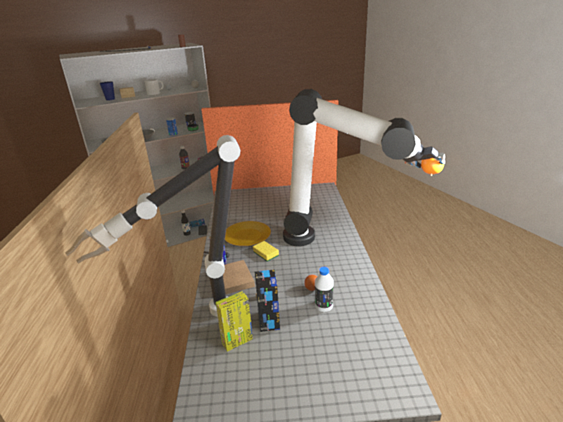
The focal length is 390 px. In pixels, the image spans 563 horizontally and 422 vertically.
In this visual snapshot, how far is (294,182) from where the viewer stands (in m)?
1.55

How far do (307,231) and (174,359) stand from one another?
1.15 meters

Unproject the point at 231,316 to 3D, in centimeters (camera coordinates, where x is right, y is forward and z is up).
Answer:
(-14.2, 112.8, -30.4)

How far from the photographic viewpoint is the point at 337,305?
132.8 centimetres

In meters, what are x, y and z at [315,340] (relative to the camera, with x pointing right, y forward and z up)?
(0.104, 1.199, -0.394)

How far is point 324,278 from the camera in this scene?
1.25 m

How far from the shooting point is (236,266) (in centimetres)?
150.1

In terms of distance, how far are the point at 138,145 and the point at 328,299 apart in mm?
1246

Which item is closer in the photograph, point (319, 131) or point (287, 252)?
point (287, 252)

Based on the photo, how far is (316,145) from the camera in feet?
6.89

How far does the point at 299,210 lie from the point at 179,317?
1.33 metres

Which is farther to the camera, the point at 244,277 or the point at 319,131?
the point at 319,131

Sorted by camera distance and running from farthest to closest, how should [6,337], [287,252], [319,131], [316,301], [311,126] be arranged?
[319,131], [287,252], [311,126], [316,301], [6,337]

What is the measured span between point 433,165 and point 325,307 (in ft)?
2.07

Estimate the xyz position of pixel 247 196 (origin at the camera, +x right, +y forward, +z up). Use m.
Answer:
(-0.182, 2.097, 0.077)

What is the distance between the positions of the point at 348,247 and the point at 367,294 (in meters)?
0.30

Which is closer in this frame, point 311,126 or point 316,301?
point 316,301

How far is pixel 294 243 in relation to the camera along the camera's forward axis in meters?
1.65

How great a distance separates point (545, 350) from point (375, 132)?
1.74 m

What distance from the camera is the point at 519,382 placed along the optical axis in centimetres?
197.6

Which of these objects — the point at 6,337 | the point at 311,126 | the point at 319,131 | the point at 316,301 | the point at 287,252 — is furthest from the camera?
the point at 319,131

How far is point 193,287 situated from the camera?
275.1 centimetres

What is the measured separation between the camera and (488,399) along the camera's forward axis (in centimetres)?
189.9
